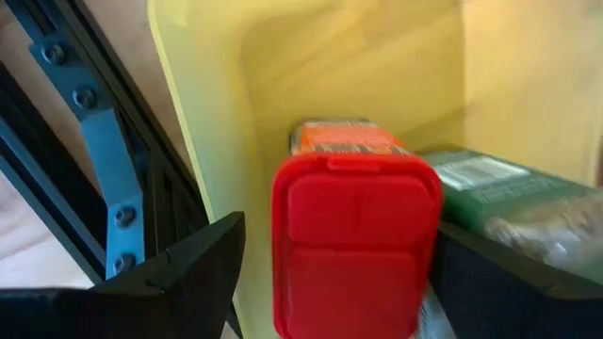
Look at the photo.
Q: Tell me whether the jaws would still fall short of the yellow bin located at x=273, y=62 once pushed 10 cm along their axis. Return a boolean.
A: false
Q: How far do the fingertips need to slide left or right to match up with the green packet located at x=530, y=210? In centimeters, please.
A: That's 5.2 cm to the right.
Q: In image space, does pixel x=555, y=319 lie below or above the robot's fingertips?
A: Pixel x=555, y=319 appears below the robot's fingertips in the image.
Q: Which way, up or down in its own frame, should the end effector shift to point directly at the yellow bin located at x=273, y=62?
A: The gripper should go up.
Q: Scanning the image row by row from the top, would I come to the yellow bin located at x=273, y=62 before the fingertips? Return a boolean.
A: True.
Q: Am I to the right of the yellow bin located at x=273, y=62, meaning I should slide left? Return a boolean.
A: true
